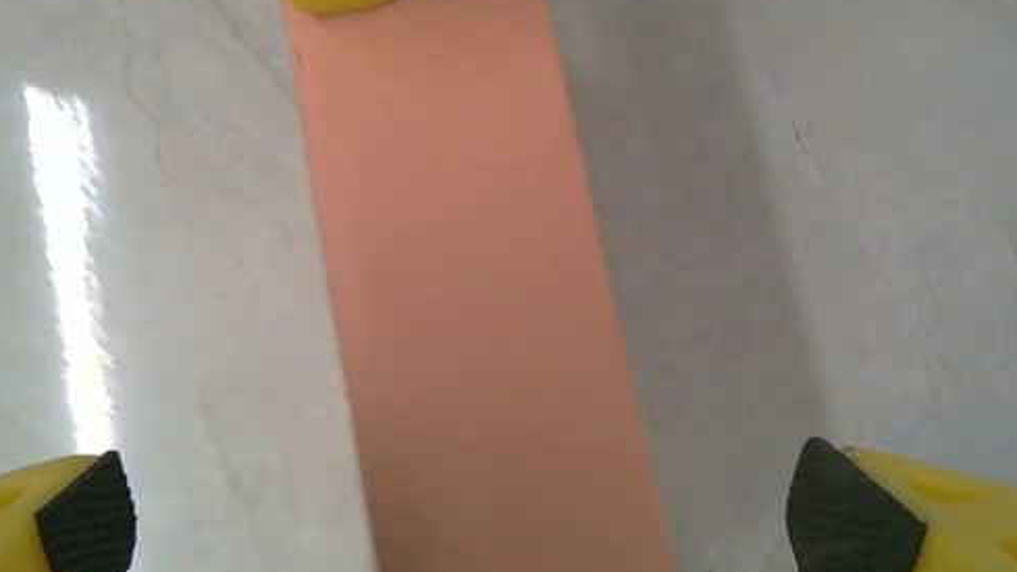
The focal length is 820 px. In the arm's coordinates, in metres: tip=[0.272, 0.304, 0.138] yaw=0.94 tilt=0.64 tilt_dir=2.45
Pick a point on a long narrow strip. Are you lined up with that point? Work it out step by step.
Long narrow strip: pixel (512, 498)
Going straight down, the gripper lands at: (454, 460)
Error right in the picture ≈ 0.008 m
Error up in the picture ≈ -0.005 m
Picture right, in the arm's axes = (cos(yaw), sin(yaw)) = (cos(0.94), sin(0.94)) = (0.590, 0.808)
Picture up, in the arm's axes = (-sin(yaw), cos(yaw)) = (-0.808, 0.590)
Move = error right × picture right + error up × picture up = 0.008 × (0.590, 0.808) + (-0.005) × (-0.808, 0.590) = (0.009, 0.004) m
New position = tip + move = (0.272, 0.304) + (0.009, 0.004) = (0.281, 0.308) m
Length of the move = √(0.009² + 0.004²) = 0.010 m
Lined up (within 0.02 m)? 0.010 < 0.02, so yes
